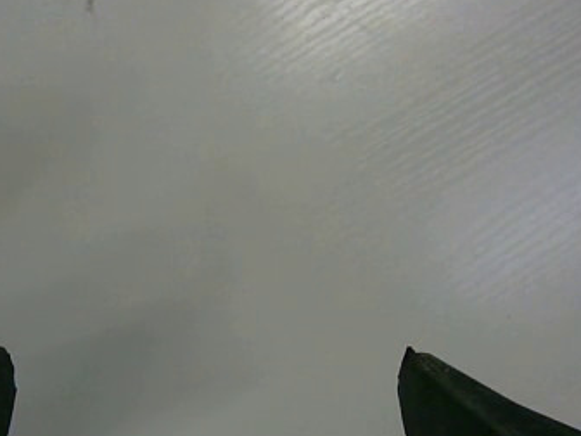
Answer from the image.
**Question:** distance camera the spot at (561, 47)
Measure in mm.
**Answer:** 296 mm.

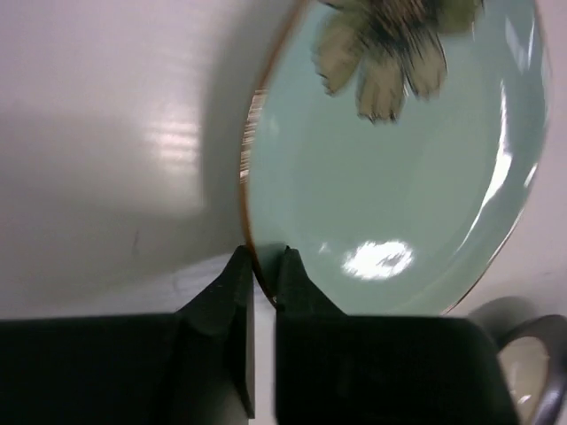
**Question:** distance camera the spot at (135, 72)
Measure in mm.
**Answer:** 111 mm.

